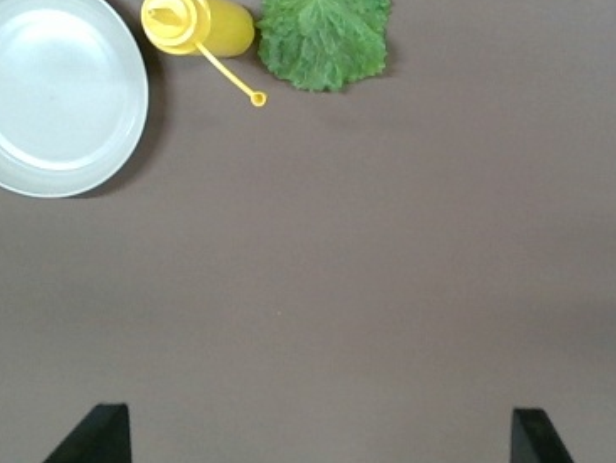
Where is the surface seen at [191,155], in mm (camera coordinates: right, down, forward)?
(-106, -70, 608)

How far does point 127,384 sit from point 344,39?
40.3cm

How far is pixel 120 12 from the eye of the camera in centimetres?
58.3

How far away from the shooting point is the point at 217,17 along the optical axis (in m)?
0.468

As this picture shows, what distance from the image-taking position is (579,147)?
0.551 meters

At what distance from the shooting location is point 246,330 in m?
0.646

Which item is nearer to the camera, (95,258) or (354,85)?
(354,85)

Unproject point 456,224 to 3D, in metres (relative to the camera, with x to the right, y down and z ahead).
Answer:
(0.136, -0.006, 0.586)

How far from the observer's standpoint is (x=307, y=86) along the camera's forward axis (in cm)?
56.9

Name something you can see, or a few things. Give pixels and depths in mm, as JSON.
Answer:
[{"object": "yellow squeeze bottle", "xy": [199, 19], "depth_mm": 434}, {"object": "green lettuce leaf", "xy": [318, 5], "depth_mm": 535}, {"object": "cream-white plate", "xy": [36, 85], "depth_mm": 607}]

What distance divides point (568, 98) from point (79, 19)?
434mm

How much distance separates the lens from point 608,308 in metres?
0.584

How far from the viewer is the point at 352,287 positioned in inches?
24.32

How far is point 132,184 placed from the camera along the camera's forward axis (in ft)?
2.048

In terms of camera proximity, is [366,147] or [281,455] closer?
[366,147]

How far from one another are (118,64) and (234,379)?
0.318 metres

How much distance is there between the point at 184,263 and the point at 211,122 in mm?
139
